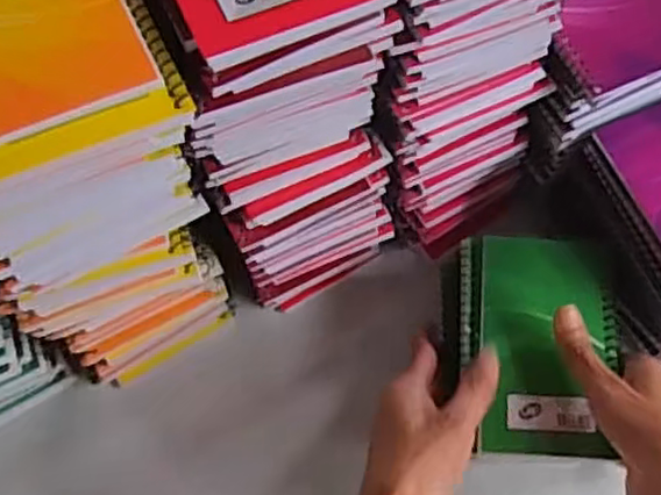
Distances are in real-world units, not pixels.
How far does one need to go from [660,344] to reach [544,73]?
209 millimetres

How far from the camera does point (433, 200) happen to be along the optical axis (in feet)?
1.72

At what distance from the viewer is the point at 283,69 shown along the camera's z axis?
0.33 m

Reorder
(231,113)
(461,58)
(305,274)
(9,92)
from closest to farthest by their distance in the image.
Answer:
(9,92)
(231,113)
(461,58)
(305,274)

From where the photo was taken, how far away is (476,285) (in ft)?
1.56

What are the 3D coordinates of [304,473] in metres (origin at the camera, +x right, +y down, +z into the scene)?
(-0.013, 0.139, 0.506)

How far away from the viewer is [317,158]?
1.387 feet

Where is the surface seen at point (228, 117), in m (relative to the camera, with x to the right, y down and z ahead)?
(-0.044, -0.059, 0.347)

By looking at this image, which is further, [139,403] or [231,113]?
[139,403]

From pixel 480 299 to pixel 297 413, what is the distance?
13.9 centimetres

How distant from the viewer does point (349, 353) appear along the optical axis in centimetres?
53.1

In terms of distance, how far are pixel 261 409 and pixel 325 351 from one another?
0.05 metres

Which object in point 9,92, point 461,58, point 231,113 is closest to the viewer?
point 9,92

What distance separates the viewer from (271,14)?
0.31 m

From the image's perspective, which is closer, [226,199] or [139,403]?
[226,199]

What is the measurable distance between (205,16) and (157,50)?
25 millimetres

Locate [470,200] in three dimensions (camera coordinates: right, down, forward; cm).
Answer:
(10.1, -3.4, 54.1)

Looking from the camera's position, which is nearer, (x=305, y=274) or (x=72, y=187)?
(x=72, y=187)

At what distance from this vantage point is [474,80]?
0.40 meters

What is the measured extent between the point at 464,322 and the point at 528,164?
14.0 centimetres

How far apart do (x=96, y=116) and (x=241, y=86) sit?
59 mm

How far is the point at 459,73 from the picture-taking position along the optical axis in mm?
395

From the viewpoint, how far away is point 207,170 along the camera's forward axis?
0.40 metres
